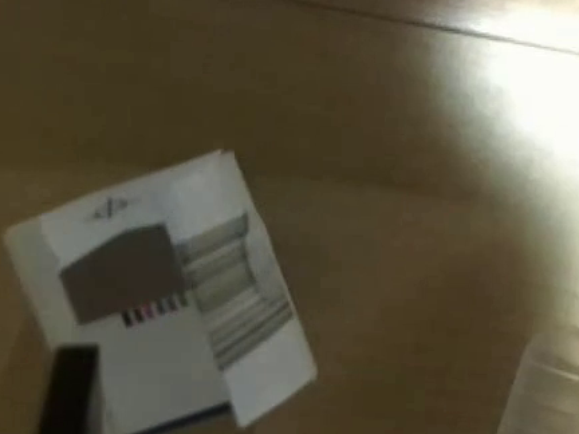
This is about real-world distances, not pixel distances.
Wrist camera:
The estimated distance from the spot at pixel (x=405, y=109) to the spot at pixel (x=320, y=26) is 34 mm.
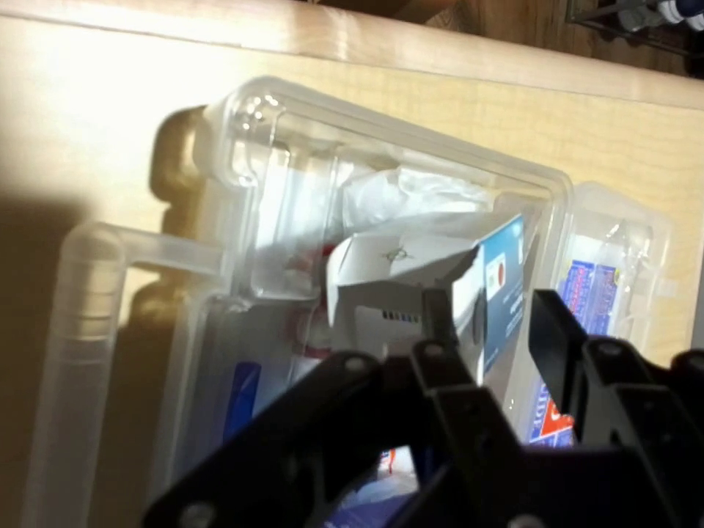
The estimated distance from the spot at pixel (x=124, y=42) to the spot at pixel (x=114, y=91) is 18 mm.
